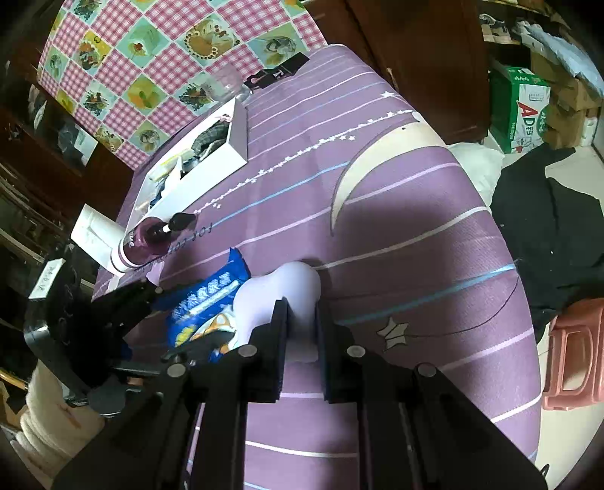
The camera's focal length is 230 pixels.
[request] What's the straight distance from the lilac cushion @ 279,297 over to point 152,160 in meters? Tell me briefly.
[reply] Best guess: 0.783 m.
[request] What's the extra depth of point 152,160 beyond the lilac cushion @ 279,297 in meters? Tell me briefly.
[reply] Something like 0.510 m.
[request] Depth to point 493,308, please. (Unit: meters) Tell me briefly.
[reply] The camera is 0.092 m from point 493,308.
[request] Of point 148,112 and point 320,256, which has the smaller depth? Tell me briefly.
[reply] Closer: point 320,256
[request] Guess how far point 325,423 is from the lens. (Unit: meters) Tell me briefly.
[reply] That's 0.110 m.
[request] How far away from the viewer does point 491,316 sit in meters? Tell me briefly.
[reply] About 0.091 m.
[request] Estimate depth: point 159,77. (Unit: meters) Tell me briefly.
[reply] 0.394 m from the camera.
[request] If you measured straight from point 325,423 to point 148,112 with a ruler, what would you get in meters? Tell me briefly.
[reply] My estimate is 0.789 m.
